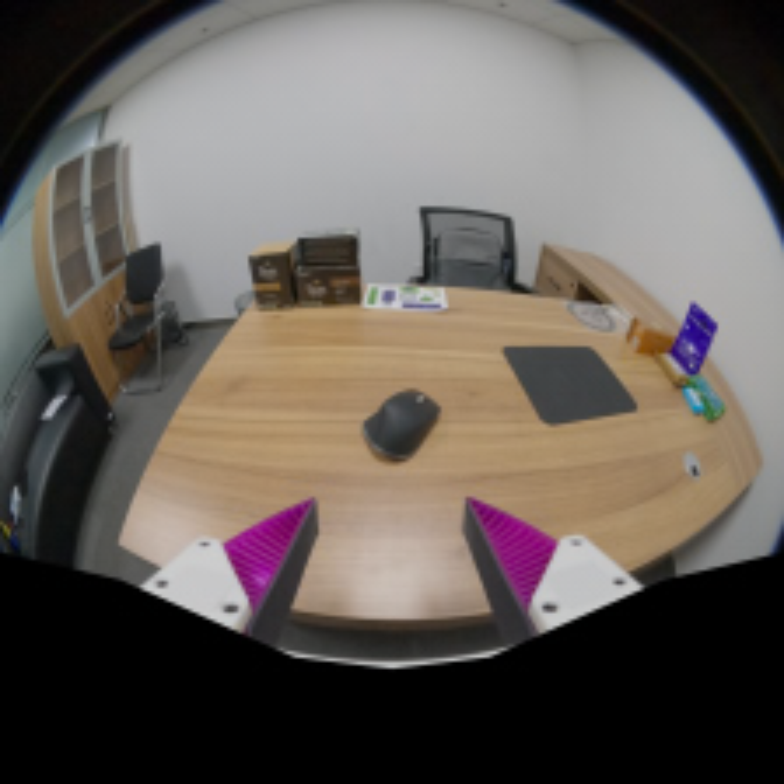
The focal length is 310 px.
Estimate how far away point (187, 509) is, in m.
0.306
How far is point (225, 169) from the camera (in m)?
1.306
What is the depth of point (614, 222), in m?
1.207
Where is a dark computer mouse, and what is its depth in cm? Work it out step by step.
Pixel: (397, 428)
Endpoints: (383, 404), (422, 443)
Apparent span = √((422 − 383)² + (443 − 404)²) = 55 px
True span ≈ 7.3 cm
Distance = focal length × true span / apparent span = 310 × 7.3 / 55 = 41.1 cm
